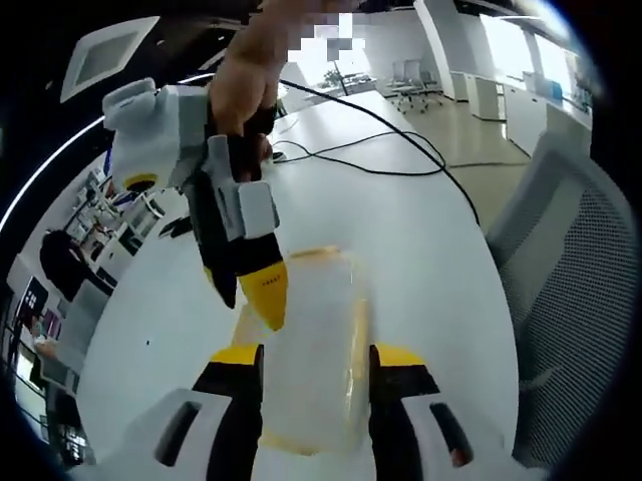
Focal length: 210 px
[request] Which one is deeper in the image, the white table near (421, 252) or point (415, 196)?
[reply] point (415, 196)
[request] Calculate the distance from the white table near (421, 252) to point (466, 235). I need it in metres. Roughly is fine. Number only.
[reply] 0.07
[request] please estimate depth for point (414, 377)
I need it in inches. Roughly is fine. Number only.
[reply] 3
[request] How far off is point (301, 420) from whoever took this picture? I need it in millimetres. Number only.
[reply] 160
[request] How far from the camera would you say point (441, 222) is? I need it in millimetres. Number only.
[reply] 267
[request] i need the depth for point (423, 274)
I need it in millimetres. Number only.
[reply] 228
